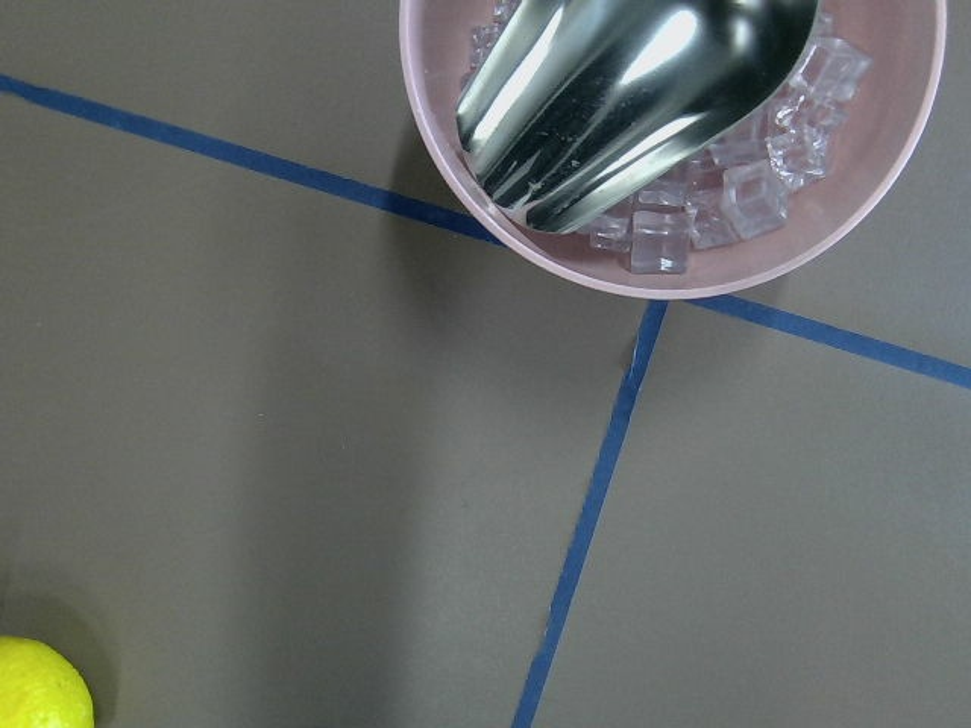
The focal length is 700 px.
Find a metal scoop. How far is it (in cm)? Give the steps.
Position in the image: (595, 94)
Endpoints: (457, 116), (745, 116)
Size in the image = 745 − 457 = 288 px
True size ≈ 11.4 cm
Depth = focal length × true size ÷ size in the image = 700 × 11.4 ÷ 288 = 27.7 cm
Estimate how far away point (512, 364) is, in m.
0.364
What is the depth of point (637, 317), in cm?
36.1
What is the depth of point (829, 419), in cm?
36.2
